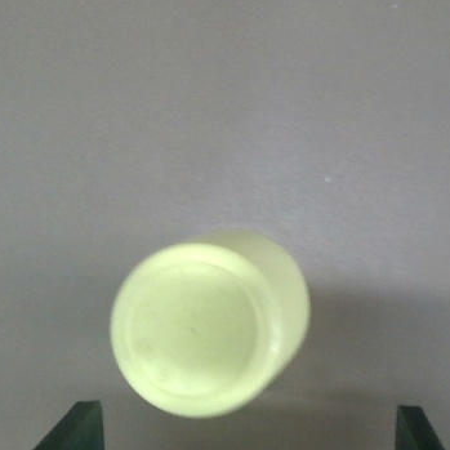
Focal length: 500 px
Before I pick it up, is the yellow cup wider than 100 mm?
nope
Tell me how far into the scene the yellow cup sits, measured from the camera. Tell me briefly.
Maybe 155 mm.
